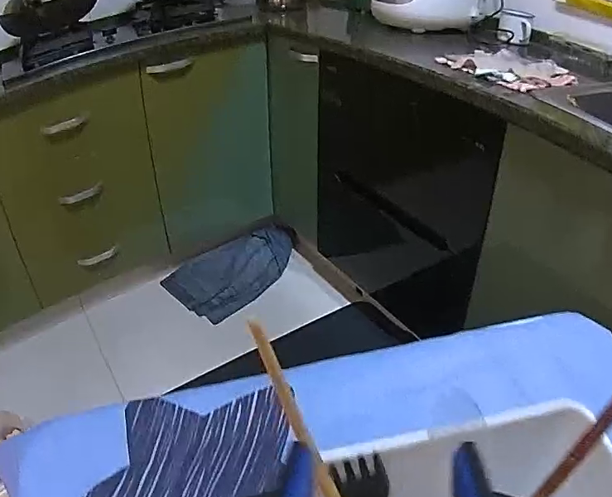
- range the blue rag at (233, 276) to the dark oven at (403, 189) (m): 0.8
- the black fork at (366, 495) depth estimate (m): 0.2
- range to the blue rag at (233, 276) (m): 1.7
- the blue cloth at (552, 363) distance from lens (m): 0.4
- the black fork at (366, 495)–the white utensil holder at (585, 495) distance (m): 0.1
